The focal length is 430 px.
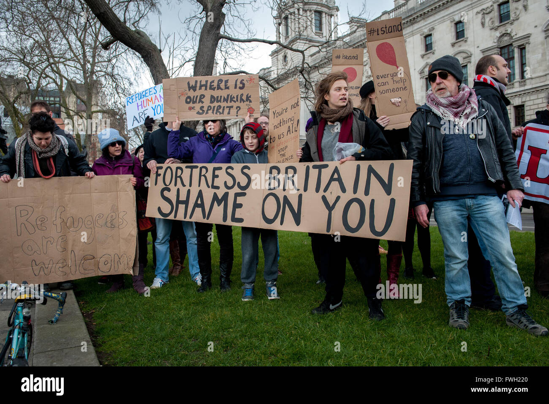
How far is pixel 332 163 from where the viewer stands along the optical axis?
389 centimetres

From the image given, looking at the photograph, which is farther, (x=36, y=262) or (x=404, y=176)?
(x=36, y=262)

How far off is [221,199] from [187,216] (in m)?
0.49

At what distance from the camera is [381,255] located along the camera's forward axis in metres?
7.12

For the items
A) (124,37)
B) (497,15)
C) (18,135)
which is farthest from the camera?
(497,15)

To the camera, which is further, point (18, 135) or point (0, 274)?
point (18, 135)

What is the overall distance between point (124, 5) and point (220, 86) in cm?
778

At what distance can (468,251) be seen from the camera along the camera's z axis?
12.9 ft

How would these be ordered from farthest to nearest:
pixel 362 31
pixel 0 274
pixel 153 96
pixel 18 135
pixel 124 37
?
1. pixel 362 31
2. pixel 18 135
3. pixel 124 37
4. pixel 153 96
5. pixel 0 274

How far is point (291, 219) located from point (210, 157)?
135 centimetres

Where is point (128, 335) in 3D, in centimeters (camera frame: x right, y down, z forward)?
(-122, 111, 360)

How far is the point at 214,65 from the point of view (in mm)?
12688

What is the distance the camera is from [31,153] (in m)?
4.82

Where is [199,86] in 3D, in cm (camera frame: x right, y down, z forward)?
(-91, -139, 522)

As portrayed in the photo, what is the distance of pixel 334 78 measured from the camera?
3.80 meters

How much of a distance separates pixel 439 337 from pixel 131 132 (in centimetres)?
2704

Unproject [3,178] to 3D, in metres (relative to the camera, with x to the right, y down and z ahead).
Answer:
(-2.86, -0.24, 4.56)

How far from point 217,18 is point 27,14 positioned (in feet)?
16.5

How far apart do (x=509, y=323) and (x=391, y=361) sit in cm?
115

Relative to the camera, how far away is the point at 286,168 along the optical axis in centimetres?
423

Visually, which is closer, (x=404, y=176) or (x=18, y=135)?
(x=404, y=176)

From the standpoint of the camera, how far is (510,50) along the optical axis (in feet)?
109

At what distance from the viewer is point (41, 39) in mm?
17484
